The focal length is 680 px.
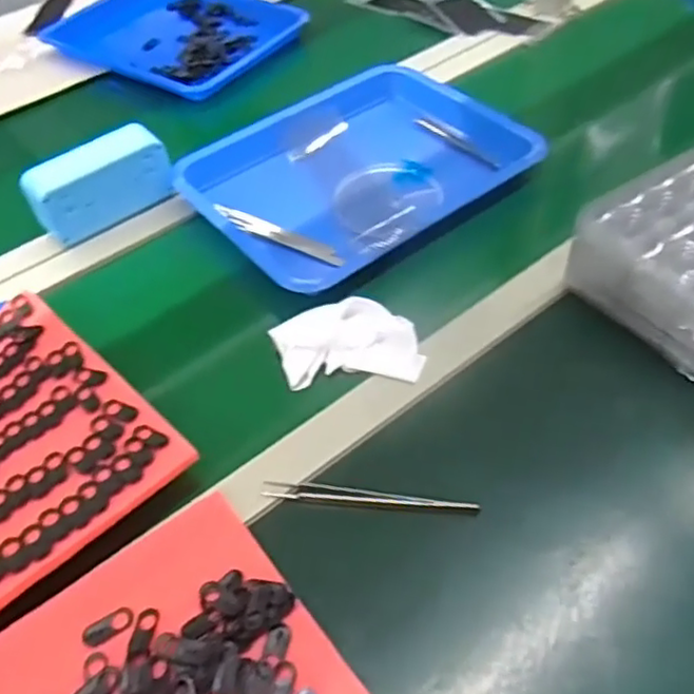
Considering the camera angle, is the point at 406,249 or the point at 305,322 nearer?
the point at 305,322

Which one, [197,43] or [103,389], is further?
[197,43]

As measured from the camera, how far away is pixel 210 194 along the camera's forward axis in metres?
0.731

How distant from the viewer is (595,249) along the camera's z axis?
54.8cm

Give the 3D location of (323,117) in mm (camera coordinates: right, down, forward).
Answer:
(-28, -268, 795)

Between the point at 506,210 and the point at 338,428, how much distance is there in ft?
2.766

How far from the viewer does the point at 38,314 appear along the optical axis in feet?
1.954

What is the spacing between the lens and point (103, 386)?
0.527 m

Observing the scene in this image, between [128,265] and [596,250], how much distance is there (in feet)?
1.502

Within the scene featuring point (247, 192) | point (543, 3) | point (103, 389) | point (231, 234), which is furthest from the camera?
point (543, 3)

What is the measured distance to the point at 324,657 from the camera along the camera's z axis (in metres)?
0.406

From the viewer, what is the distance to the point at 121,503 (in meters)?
0.452

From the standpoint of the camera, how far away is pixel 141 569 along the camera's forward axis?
0.452m

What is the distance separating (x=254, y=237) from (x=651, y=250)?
0.359 meters

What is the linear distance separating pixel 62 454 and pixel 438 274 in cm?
89.3

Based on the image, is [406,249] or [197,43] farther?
[197,43]

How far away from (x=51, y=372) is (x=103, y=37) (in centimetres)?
70.4

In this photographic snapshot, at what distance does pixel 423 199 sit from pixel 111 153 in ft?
1.049

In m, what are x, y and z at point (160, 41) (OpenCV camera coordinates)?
(-0.277, -0.455, 1.015)

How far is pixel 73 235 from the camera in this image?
70.2cm

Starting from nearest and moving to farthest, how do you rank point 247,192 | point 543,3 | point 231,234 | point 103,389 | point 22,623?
point 22,623
point 103,389
point 231,234
point 247,192
point 543,3

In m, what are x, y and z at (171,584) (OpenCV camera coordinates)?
(-0.114, 0.154, 0.441)

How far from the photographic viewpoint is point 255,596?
0.430 meters
